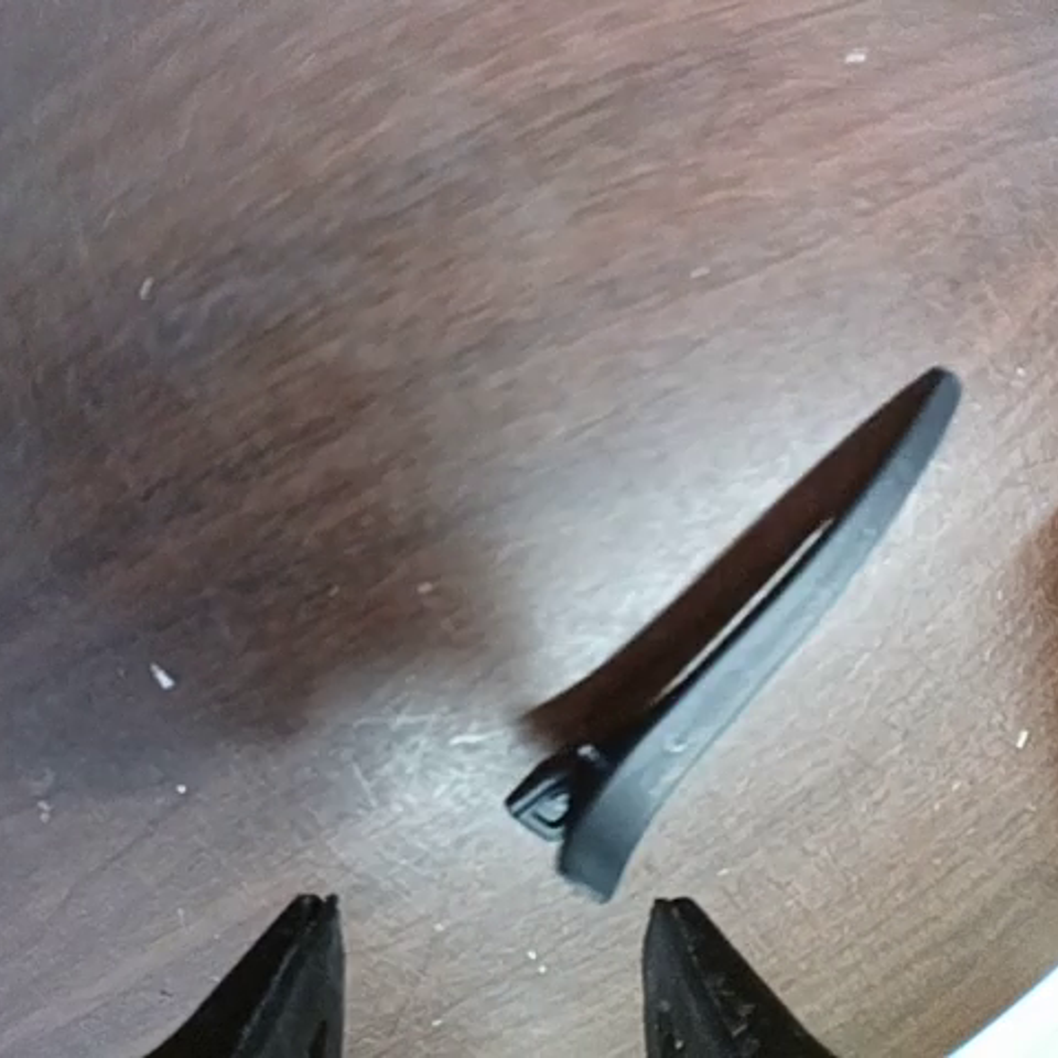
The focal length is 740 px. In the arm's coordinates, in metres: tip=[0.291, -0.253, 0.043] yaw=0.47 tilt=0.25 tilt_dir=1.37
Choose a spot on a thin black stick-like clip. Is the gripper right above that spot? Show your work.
Thin black stick-like clip: pixel (591, 799)
Where the gripper would land: (463, 803)
Error right in the image ≈ 0.018 m
Error up in the image ≈ 0.010 m
Image right, in the arm's axes = (cos(yaw), sin(yaw)) = (cos(0.47), sin(0.47)) = (0.892, 0.453)
Image up, in the arm's axes = (-sin(yaw), cos(yaw)) = (-0.453, 0.892)
Move = error right × image right + error up × image up = 0.018 × (0.892, 0.453) + 0.010 × (-0.453, 0.892) = (0.012, 0.017) m
Target = tip + move = (0.291, -0.253) + (0.012, 0.017) = (0.303, -0.236) m
Length of the move = √(0.012² + 0.017²) = 0.021 m
Lined up (within 0.02 m)? 0.021 ≥ 0.02, so no
